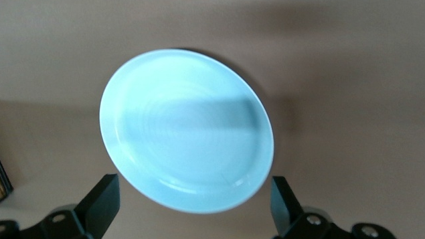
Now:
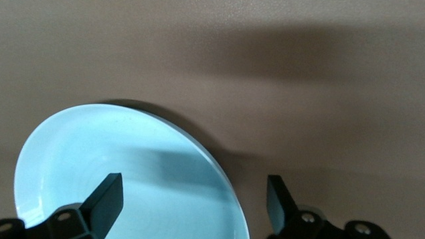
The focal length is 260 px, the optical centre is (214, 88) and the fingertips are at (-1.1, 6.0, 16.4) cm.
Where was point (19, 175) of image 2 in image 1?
[102, 112]
